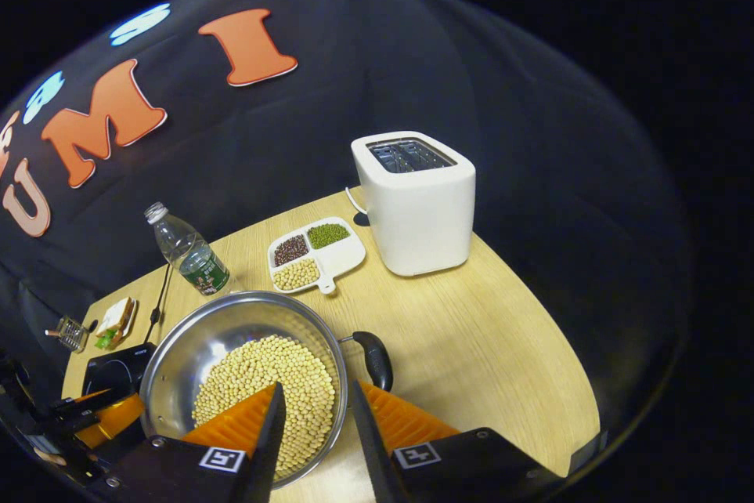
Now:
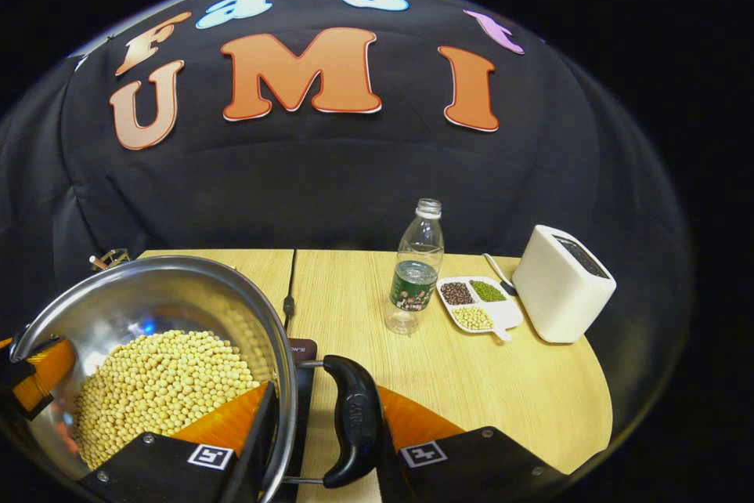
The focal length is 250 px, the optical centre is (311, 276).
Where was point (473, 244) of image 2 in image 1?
[335, 181]
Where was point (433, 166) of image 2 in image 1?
[244, 133]
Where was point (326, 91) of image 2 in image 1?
[121, 128]
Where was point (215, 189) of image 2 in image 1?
[103, 238]
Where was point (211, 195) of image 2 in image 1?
[103, 243]
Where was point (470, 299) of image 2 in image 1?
[303, 252]
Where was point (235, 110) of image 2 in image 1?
[74, 178]
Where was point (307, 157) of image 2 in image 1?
[140, 184]
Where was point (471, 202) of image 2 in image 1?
[309, 144]
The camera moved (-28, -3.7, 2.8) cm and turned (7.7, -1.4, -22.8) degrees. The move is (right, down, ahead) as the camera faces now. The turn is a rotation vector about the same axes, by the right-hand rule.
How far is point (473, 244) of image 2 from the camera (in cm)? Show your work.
Match in image 1: (335, 181)
Lens distortion: too large to triangulate
Depth: about 59.7 cm
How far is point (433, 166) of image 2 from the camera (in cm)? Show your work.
Match in image 1: (244, 133)
Lens distortion: too large to triangulate
Depth: about 47.6 cm
